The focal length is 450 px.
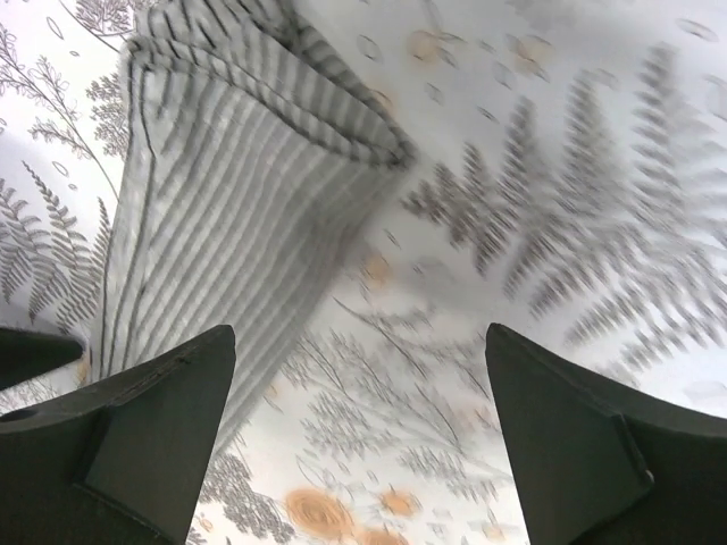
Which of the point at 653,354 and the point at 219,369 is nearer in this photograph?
the point at 219,369

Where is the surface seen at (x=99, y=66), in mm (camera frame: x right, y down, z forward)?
(-106, -84, 176)

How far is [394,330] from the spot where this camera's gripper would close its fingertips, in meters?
0.041

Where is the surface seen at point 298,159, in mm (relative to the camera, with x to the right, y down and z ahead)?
(-24, -43, 164)

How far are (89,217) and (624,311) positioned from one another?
0.233 metres

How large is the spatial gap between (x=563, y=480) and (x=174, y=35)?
18.0 centimetres

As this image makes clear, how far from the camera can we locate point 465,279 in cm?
16.8

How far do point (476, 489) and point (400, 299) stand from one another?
0.344 feet

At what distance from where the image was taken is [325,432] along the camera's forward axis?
0.225 metres

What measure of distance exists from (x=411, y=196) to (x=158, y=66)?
0.105 metres

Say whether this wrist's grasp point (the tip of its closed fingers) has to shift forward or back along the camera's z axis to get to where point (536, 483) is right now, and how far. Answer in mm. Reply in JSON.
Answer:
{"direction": "back", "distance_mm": 43}

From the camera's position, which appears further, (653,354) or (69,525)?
(653,354)

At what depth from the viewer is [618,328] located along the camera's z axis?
0.522ft

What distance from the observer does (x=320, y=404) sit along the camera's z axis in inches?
8.56

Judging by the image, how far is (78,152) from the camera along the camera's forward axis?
19.7 cm

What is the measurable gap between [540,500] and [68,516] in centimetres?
9.5

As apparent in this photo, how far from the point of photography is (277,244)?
0.184m

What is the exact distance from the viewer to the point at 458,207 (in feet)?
0.518

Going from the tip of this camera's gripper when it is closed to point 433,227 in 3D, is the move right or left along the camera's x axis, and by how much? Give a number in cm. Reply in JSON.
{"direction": "right", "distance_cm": 2.7}

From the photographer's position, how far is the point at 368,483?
0.759 feet

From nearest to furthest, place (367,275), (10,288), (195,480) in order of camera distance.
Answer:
(195,480), (367,275), (10,288)

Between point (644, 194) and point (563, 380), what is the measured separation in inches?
3.15

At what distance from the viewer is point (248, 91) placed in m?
0.154

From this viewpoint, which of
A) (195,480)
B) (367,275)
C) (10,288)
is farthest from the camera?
(10,288)

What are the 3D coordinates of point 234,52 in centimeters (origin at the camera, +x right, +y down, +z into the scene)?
(-4.4, -7.7, 15.2)

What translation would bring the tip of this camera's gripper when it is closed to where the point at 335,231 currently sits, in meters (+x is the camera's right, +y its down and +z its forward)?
(-0.010, -0.037, 0.027)

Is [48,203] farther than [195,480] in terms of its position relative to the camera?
Yes
